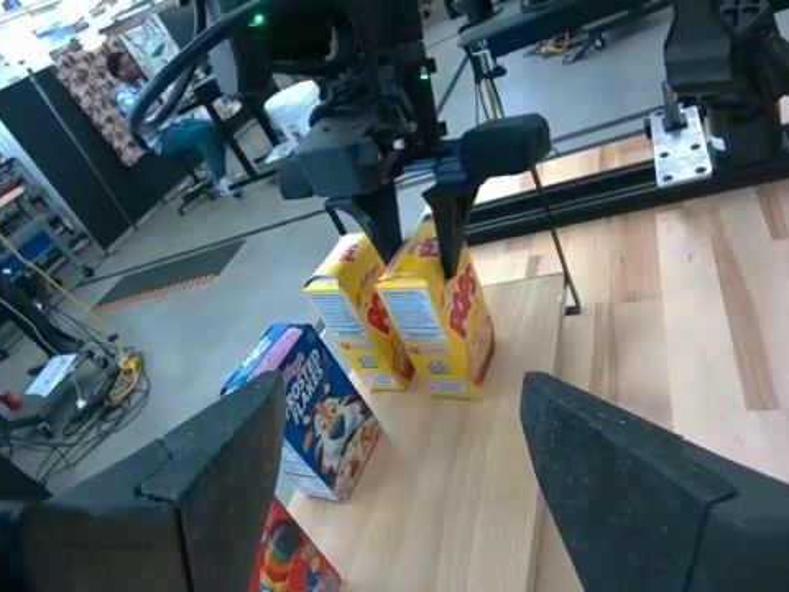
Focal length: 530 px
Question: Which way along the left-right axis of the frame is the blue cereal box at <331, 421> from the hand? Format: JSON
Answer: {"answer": "left"}

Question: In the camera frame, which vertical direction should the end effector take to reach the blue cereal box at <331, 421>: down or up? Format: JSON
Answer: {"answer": "down"}

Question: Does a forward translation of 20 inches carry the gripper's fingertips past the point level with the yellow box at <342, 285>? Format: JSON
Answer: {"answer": true}

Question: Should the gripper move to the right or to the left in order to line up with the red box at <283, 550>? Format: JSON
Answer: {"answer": "left"}

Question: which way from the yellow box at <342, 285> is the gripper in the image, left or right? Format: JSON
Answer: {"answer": "right"}

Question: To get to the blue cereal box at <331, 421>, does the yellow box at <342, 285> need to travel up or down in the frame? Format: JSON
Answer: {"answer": "down"}

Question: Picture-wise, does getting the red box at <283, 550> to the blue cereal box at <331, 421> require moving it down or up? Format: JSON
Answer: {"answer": "up"}

